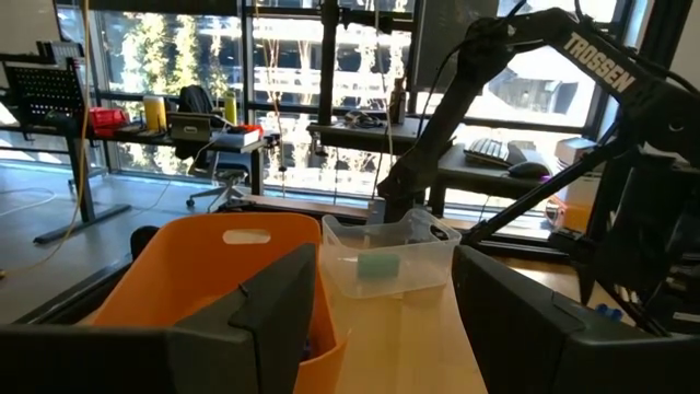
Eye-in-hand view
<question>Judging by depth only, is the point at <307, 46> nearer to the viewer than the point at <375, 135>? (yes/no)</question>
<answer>No.</answer>
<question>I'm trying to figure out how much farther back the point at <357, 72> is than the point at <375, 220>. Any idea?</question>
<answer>227 cm.</answer>
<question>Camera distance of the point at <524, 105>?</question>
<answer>310 cm.</answer>
